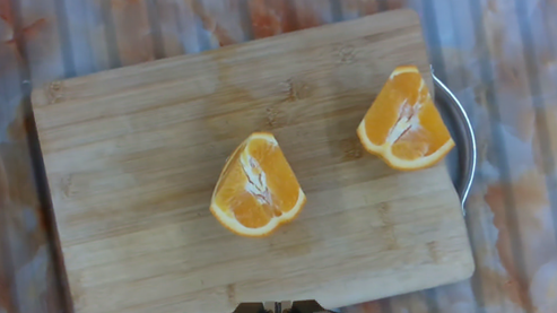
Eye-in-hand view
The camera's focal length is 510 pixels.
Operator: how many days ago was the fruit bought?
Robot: Can't tell from the photo when it was bought.
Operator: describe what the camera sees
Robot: Two cut pieces of orange sit on a wooden cutting board, with a round metal rim partly visible beneath the board's right edge.
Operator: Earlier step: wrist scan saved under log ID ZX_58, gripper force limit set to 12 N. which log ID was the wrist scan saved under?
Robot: The wrist scan was saved under log ID ZX_58.
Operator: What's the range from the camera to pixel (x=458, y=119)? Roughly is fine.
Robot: 18 inches
